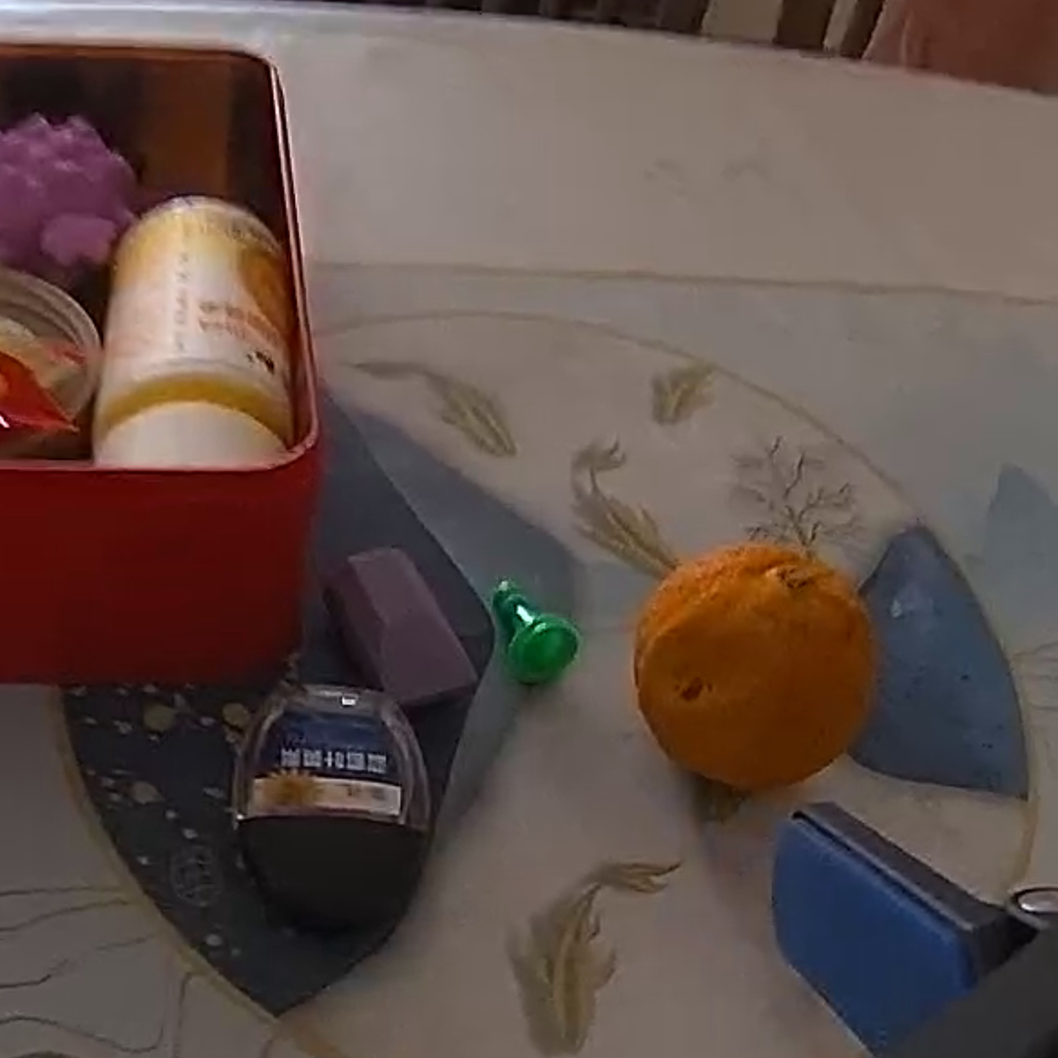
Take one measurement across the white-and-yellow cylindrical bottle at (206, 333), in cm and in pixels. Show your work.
True size ≈ 4.2 cm
Edges: (104, 333), (287, 333)
Apparent size = 287 - 104 = 183 px
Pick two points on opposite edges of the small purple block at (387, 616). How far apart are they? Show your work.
True size ≈ 4.0 cm
Edges: (352, 554), (437, 703)
Apparent size = sqrt((437 - 352)^2 + (703 - 554)^2) = 172 px
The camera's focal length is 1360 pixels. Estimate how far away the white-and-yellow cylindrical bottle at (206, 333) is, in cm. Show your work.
Distance = focal length * true size / apparent size = 1360 * 4.2 / 183 = 31.2 cm
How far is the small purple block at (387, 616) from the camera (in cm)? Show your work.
Distance = focal length * true size / apparent size = 1360 * 4.0 / 172 = 31.6 cm
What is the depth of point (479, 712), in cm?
30.2
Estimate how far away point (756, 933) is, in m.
0.27
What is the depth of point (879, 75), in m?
0.58
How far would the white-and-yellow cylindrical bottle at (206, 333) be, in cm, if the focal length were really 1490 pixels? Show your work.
Distance = focal length * true size / apparent size = 1490 * 4.2 / 183 = 34.2 cm
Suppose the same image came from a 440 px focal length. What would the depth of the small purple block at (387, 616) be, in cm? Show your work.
Distance = focal length * true size / apparent size = 440 * 4.0 / 172 = 10.2 cm
